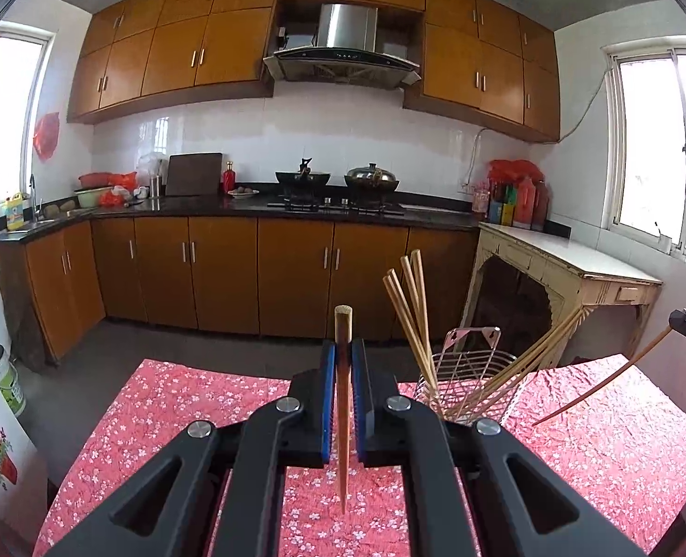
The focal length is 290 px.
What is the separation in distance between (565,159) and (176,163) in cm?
272.1

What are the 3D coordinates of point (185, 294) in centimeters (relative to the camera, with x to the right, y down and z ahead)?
(-88.6, 9.3, 144.8)

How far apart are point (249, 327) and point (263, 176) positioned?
0.985 meters

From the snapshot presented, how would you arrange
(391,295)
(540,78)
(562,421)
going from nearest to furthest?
(391,295) < (562,421) < (540,78)

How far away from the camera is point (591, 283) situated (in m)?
0.684

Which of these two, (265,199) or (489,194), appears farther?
(489,194)

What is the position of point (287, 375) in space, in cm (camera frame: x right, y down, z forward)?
(-26.8, 47.5, 133.2)

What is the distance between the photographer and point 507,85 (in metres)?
1.311

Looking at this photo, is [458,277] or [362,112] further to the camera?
[362,112]

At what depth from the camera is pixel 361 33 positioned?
1229 millimetres

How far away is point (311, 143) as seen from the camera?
5.704 ft

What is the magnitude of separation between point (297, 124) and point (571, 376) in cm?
191.7

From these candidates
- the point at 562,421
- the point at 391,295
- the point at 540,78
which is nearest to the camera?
the point at 391,295

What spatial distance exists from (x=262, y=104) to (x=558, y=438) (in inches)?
83.71

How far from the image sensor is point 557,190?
5.161ft

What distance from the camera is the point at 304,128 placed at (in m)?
1.702

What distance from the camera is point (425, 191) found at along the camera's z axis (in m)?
1.908

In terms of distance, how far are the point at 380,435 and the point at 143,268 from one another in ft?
5.702

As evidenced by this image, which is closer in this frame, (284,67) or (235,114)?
(284,67)

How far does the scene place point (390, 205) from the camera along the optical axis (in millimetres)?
1745

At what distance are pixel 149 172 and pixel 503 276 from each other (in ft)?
7.915

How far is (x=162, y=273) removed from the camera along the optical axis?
4.561ft

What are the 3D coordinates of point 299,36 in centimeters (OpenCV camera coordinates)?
(-30.5, -166.5, 144.5)
